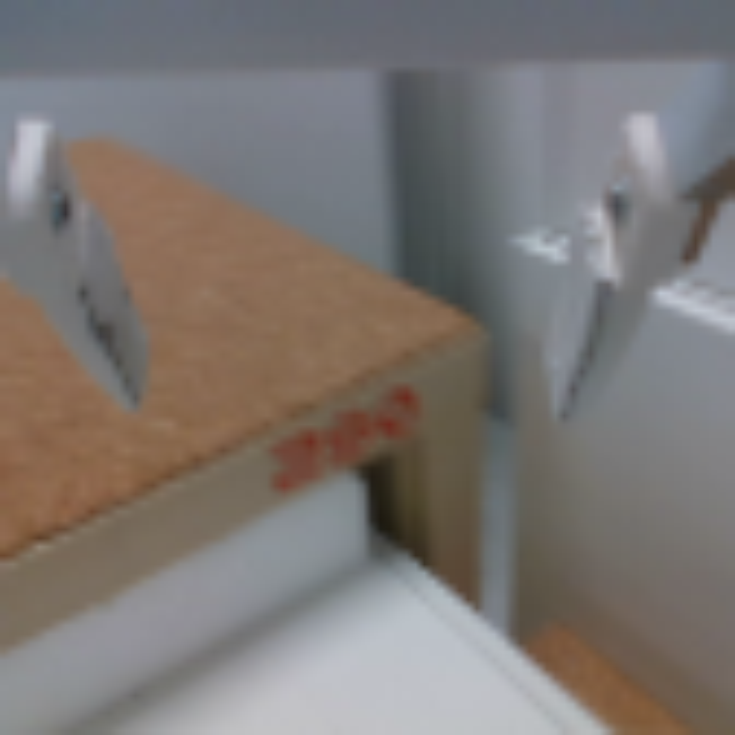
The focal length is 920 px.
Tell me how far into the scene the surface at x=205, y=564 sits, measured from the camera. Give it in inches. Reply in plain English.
Looking through the camera, the surface at x=205, y=564 is about 15.8 inches away.
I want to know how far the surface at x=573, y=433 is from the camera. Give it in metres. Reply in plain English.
The z-distance from the camera to the surface at x=573, y=433 is 0.539 metres.
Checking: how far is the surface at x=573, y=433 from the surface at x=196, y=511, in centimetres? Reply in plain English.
The direct distance between the surface at x=573, y=433 and the surface at x=196, y=511 works out to 25.3 centimetres.
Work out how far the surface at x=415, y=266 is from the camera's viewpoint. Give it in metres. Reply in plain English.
The surface at x=415, y=266 sits 1.198 metres from the camera.
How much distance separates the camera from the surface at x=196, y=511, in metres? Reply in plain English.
The camera sees the surface at x=196, y=511 at a depth of 0.369 metres.
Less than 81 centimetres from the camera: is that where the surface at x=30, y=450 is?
yes
